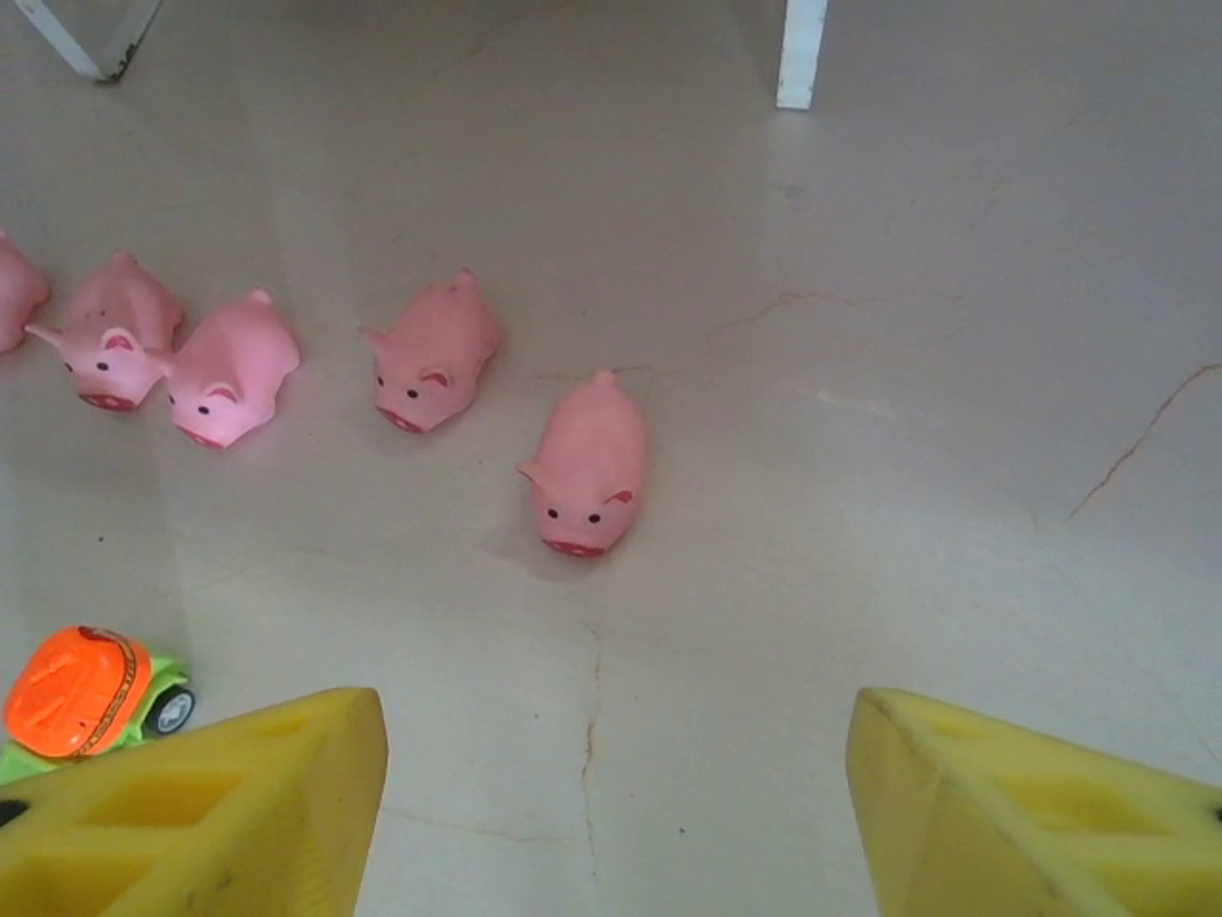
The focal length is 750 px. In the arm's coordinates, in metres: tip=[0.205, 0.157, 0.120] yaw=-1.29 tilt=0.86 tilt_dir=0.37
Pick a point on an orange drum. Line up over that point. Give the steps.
Orange drum: pixel (73, 698)
Where the gripper would land: (657, 746)
Offset right in the image ~ -0.140 m
Offset up in the image ~ 0.008 m
Image right, in the arm's axes = (cos(yaw), sin(yaw)) = (cos(-1.29), sin(-1.29)) = (0.277, -0.961)
Image up, in the arm's axes = (-sin(yaw), cos(yaw)) = (0.961, 0.277)
Move = offset right * image right + offset up * image up = -0.140 * (0.277, -0.961) + 0.008 * (0.961, 0.277) = (-0.031, 0.137) m
Goal = tip + move = (0.205, 0.157) + (-0.031, 0.137) = (0.174, 0.294) m
Length of the move = sqrt((-0.031)**2 + 0.137**2) = 0.140 m
Lined up already (within 0.02 m)? 0.140 >= 0.02, so no
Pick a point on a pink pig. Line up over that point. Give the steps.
Pink pig: pixel (587, 467)
Where the gripper would land: (657, 746)
Offset right in the image ~ -0.017 m
Offset up in the image ~ 0.068 m
Image right, in the arm's axes = (cos(yaw), sin(yaw)) = (cos(-1.29), sin(-1.29)) = (0.277, -0.961)
Image up, in the arm's axes = (-sin(yaw), cos(yaw)) = (0.961, 0.277)
Move = offset right * image right + offset up * image up = -0.017 * (0.277, -0.961) + 0.068 * (0.961, 0.277) = (0.061, 0.035) m
Goal = tip + move = (0.205, 0.157) + (0.061, 0.035) = (0.266, 0.192) m
Length of the move = sqrt(0.061**2 + 0.035**2) = 0.070 m
Lined up already (within 0.02 m)? 0.070 >= 0.02, so no
